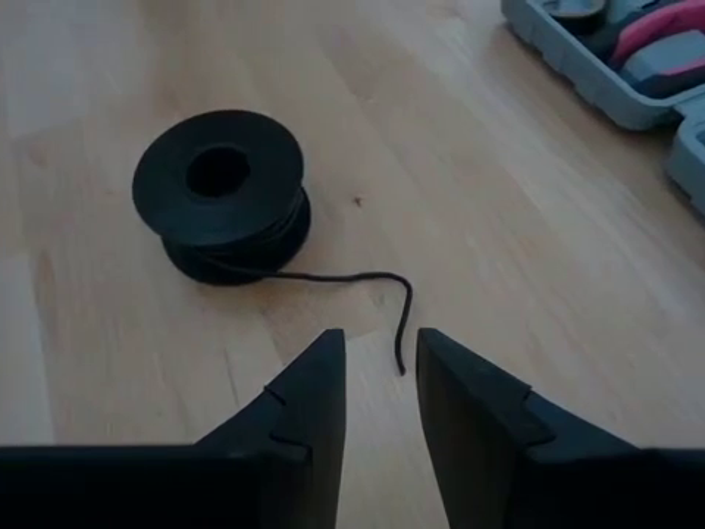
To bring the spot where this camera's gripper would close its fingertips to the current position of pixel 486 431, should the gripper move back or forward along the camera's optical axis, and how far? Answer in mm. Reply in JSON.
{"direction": "back", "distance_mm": 42}

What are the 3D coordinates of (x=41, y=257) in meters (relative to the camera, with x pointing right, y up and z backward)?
(-0.137, 0.003, -0.204)

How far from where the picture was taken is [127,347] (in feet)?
0.60

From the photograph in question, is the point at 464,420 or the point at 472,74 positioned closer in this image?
the point at 464,420

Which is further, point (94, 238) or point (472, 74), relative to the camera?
point (472, 74)

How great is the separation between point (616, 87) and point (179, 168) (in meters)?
0.19

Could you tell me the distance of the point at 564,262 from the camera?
0.656ft

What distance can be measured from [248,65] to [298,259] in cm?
12.9

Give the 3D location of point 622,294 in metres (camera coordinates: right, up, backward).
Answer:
(0.107, -0.012, -0.192)

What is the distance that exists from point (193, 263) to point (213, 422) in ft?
0.21

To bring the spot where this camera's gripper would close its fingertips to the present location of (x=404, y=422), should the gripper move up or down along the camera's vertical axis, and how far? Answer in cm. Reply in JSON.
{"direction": "down", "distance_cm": 3.6}

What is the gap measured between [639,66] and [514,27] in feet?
0.22

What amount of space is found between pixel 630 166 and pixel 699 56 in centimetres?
6.8

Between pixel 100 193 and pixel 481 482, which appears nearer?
pixel 481 482

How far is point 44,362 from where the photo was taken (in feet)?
0.59

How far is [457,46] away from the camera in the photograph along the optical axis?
10.58 inches

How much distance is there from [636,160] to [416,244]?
11.5 centimetres

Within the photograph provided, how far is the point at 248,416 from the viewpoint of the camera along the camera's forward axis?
0.213 feet

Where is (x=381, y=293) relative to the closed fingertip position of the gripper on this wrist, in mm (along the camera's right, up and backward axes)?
(4, 8, -85)

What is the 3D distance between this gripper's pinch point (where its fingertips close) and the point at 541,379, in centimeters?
9.3

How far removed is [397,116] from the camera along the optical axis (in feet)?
0.80

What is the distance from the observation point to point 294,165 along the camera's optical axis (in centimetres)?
18.2

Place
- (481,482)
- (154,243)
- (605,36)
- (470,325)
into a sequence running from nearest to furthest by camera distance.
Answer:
(481,482)
(470,325)
(154,243)
(605,36)

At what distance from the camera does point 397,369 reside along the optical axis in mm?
178

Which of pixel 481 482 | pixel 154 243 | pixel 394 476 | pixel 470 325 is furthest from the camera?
pixel 154 243

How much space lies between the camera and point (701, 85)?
0.21 meters

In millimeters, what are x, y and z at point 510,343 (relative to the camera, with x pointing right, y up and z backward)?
(60, -30, -183)
